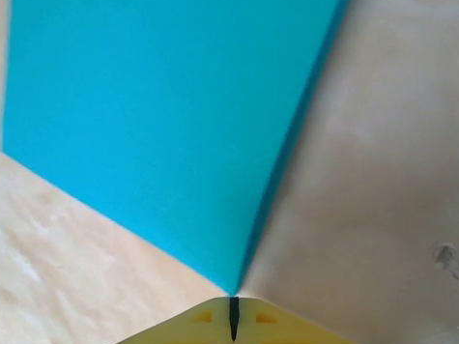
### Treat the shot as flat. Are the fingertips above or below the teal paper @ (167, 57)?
Below.

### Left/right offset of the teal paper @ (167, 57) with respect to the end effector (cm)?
Left 1.7 cm.

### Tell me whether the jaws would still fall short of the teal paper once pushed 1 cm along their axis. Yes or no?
Yes.

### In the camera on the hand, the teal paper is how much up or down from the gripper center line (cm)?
Up 5.8 cm.

